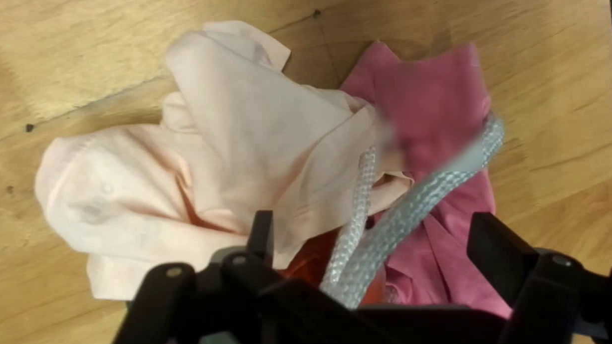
Compute the depth of the point at (385, 245) in camera coordinates. Give it in centimeters.
16.1 cm

Distance of the point at (152, 161) from the lens (centimeters)?
21.7 cm

I'm checking: the point at (26, 312) further than 20 cm from the camera? Answer yes or no.
Yes

Which is more close to camera, the point at (80, 203) or the point at (473, 222)?
The point at (473, 222)

Is the point at (304, 140) further back in the scene than the point at (504, 255)? Answer yes or no.
Yes

